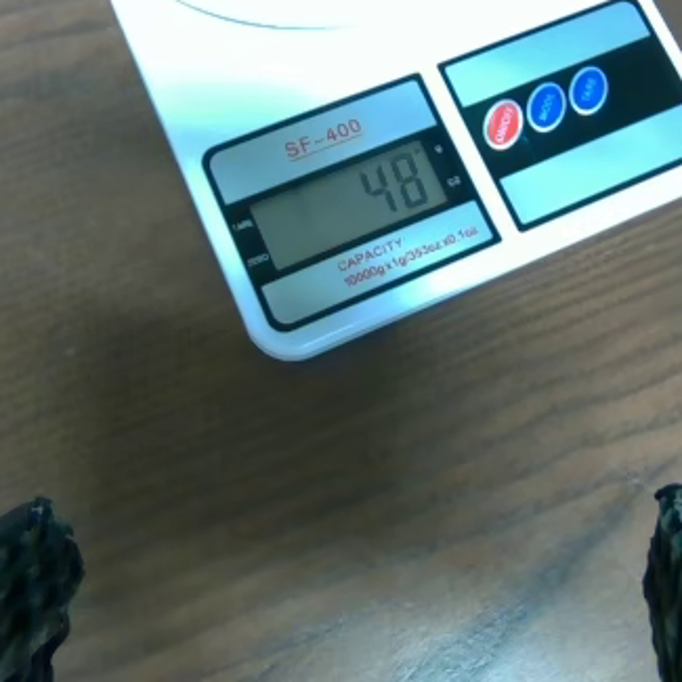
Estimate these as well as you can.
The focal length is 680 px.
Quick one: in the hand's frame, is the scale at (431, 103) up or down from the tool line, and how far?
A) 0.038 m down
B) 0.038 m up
B)
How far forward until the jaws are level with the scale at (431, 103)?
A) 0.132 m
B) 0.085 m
A)
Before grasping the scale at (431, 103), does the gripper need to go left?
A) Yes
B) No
B)
